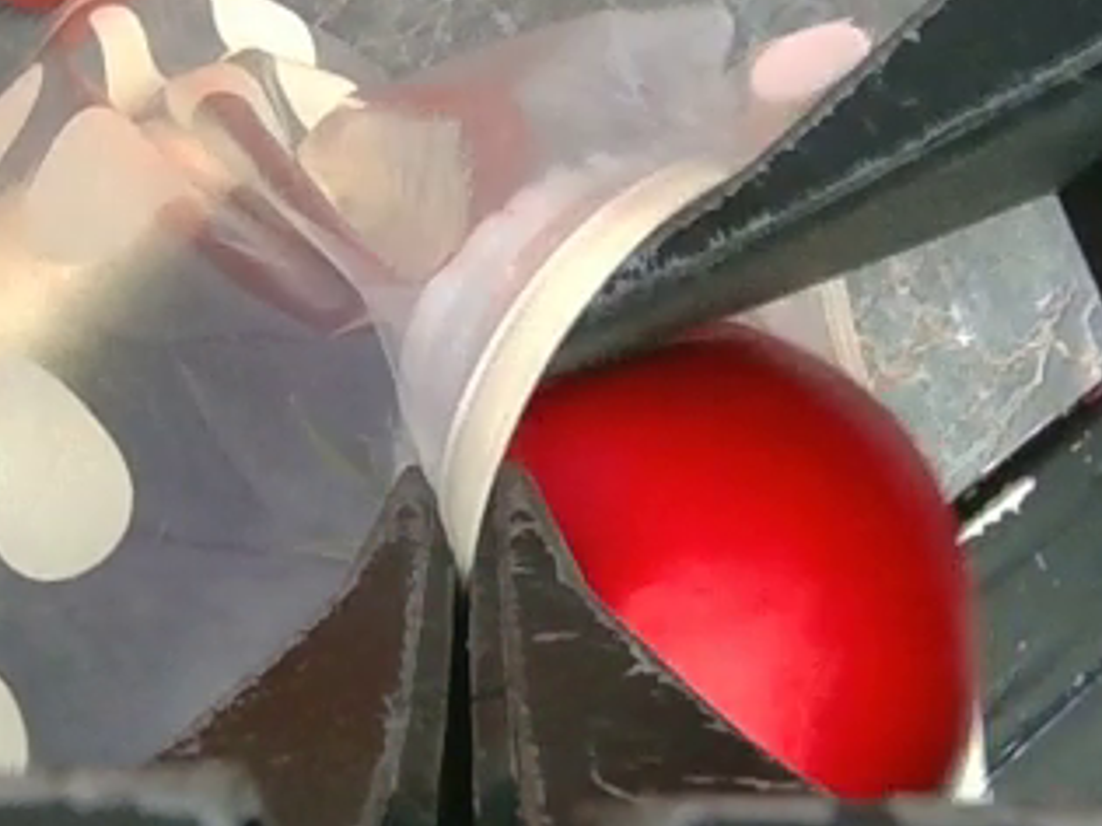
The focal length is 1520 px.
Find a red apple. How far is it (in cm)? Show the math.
Position in the image: (736, 481)
Endpoints: (597, 368), (972, 720)
Size in the image = √((972 - 597)² + (720 - 368)²) = 514 px
Real size ≈ 5.5 cm
Depth = focal length × real size / size in the image = 1520 × 5.5 / 514 = 16.3 cm
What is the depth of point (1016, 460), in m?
0.46
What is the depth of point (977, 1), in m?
0.13
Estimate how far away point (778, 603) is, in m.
0.15
